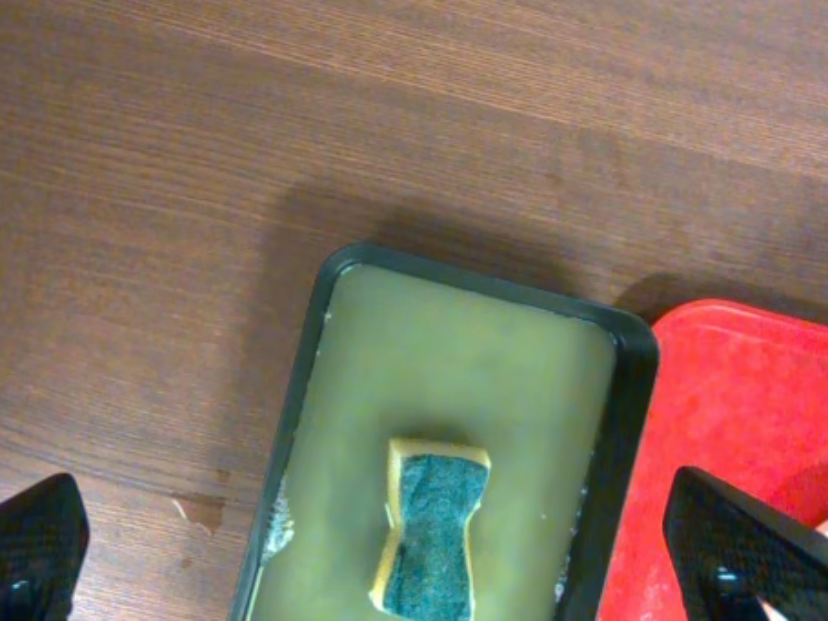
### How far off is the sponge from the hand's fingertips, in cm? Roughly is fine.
23 cm

